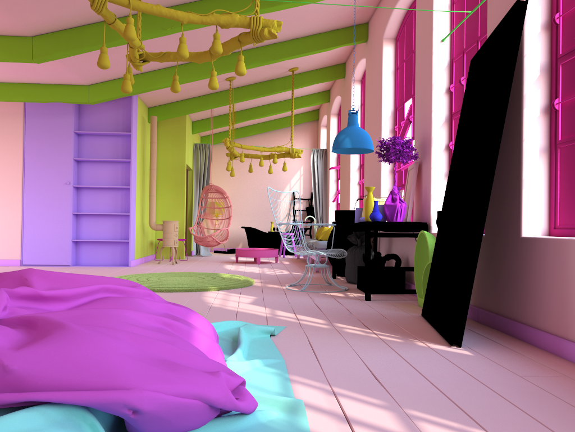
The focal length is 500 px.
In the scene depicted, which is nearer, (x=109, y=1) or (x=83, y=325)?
(x=83, y=325)

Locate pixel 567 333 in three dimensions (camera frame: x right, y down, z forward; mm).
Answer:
(1642, 653, 2921)

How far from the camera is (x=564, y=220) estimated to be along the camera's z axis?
332 centimetres

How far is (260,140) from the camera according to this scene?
1431 centimetres

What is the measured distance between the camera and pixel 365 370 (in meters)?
2.60

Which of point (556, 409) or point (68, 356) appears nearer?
point (68, 356)

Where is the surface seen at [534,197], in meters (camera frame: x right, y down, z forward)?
(1.71, -0.17, 3.45)

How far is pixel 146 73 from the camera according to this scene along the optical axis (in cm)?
793

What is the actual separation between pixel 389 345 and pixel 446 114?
2.99 metres

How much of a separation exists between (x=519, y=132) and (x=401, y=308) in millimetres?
1932

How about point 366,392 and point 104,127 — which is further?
point 104,127

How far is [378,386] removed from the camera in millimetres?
2358

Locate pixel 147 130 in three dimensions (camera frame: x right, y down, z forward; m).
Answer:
(-2.78, -1.81, 9.89)

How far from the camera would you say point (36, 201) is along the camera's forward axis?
8552 mm

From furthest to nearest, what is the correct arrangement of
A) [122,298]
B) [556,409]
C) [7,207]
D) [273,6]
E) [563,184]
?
[7,207] → [273,6] → [563,184] → [122,298] → [556,409]

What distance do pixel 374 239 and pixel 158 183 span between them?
18.3ft

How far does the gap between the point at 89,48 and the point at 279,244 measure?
790 centimetres

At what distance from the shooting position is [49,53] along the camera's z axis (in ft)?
19.2

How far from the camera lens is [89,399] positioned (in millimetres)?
1377

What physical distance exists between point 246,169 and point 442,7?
948cm

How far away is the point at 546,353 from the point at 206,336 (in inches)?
81.7

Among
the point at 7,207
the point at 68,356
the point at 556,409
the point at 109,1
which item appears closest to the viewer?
the point at 68,356

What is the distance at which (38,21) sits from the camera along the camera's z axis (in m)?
5.54
